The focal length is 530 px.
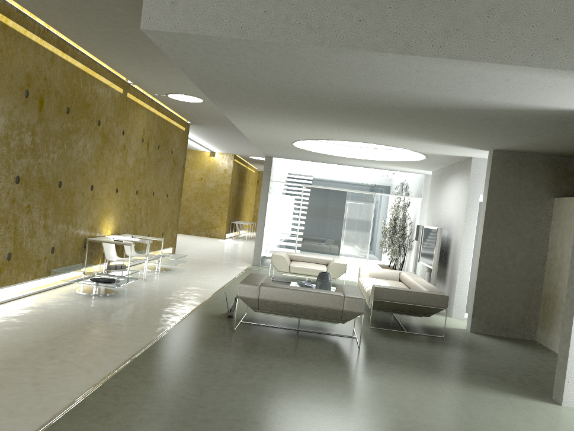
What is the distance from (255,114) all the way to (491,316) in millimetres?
4496

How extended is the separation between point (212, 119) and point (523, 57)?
898 centimetres

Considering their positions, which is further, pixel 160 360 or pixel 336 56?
pixel 160 360

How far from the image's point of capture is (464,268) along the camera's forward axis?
28.8 ft

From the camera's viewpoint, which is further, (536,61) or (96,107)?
(96,107)

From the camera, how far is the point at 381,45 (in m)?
3.83

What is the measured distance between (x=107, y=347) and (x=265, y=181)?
27.5 ft

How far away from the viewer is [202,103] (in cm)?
1013

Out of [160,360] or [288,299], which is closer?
[160,360]

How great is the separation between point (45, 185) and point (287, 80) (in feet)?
12.0

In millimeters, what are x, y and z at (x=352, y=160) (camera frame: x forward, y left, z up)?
(11653, -1456, 1206)

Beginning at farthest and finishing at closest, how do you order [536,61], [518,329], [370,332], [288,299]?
[518,329], [370,332], [288,299], [536,61]

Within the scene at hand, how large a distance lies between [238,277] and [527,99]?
6.95m

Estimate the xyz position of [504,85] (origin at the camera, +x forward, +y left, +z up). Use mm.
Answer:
(4314, -1777, 1060)

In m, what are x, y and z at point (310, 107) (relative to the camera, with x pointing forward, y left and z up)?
(6.19, -0.27, 1.27)

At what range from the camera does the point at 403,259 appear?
47.0 feet

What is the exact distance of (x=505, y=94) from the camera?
15.0ft

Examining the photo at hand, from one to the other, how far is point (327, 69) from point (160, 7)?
1425 mm

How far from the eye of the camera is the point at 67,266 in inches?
294

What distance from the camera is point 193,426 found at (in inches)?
135

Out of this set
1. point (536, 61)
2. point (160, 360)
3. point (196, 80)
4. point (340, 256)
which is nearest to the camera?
point (536, 61)

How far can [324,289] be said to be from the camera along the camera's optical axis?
8567mm

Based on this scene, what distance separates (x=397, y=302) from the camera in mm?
7166
